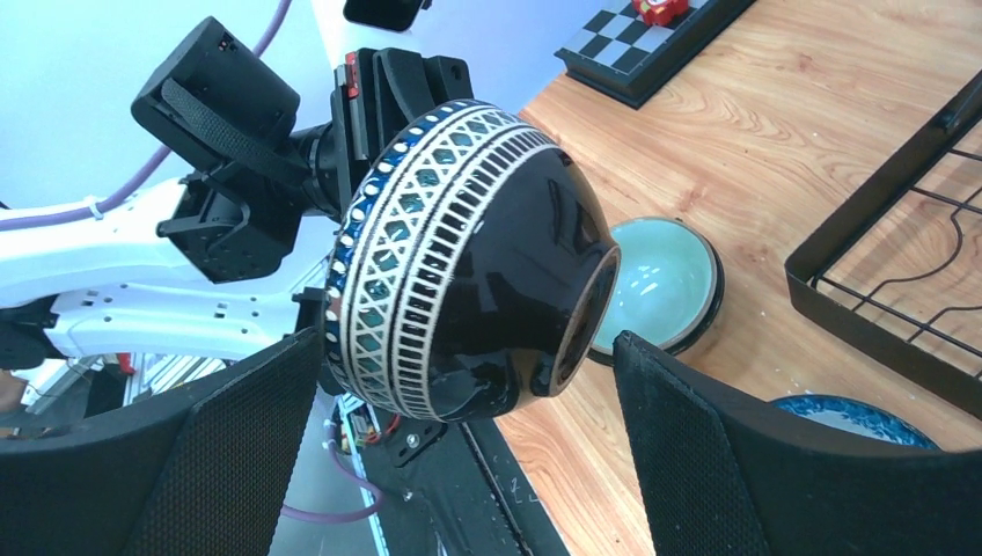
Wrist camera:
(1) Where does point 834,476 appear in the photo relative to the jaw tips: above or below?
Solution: below
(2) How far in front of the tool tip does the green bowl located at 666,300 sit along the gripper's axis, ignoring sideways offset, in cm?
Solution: 16.0
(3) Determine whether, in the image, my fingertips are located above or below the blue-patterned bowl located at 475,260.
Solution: below
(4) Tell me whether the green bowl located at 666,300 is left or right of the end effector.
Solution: right
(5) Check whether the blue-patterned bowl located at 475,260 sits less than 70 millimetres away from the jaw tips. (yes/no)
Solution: yes
